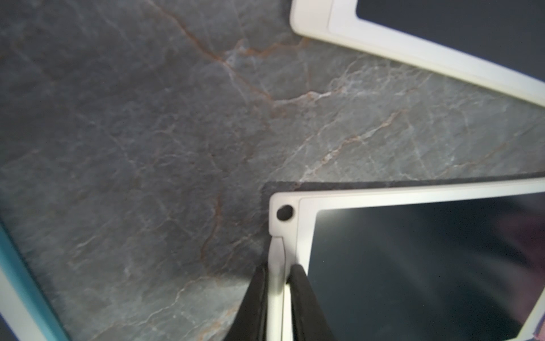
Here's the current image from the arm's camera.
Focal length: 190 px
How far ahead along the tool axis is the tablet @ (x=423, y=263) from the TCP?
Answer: 1.0 cm.
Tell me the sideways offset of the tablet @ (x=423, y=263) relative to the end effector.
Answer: Right: 8.4 cm.
